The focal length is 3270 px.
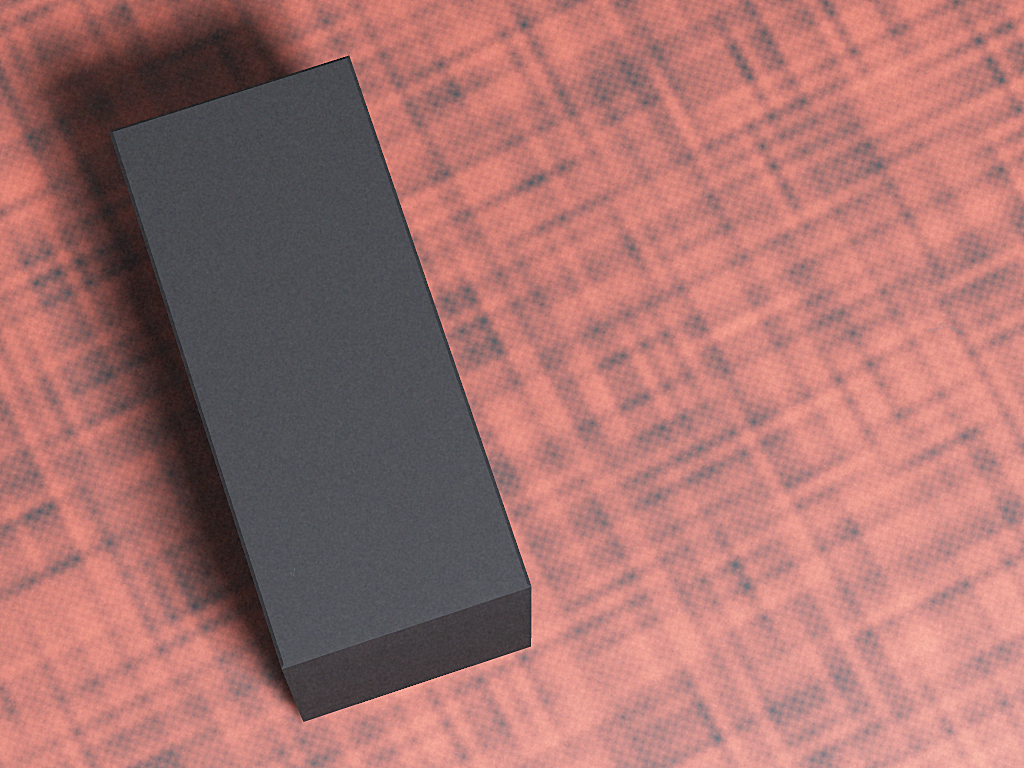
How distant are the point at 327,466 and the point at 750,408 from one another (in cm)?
9.2

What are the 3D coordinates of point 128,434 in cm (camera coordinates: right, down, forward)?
(-6.8, 0.9, 57.8)

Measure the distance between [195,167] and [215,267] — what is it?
1.7 cm

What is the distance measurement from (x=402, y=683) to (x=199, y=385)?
0.069 meters

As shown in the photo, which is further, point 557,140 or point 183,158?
point 557,140

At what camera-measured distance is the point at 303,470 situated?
52.1cm

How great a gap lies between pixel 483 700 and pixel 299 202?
0.312 ft

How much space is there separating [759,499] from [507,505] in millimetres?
44

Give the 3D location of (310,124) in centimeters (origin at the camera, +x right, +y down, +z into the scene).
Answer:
(-3.3, -4.3, 53.6)

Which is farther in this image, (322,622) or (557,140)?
(557,140)

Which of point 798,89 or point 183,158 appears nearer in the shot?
point 183,158

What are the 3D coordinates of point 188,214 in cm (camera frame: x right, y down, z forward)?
(-5.3, -2.8, 53.2)

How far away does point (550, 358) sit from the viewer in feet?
1.906

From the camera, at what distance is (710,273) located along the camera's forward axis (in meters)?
0.585

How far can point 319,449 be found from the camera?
20.56 inches

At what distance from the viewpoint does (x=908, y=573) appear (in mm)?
571

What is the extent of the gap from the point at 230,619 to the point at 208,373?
0.200 feet

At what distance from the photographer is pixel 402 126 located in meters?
0.592

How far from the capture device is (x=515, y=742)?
563mm

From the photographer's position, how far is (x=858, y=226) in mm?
587

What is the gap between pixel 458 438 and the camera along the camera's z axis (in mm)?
522
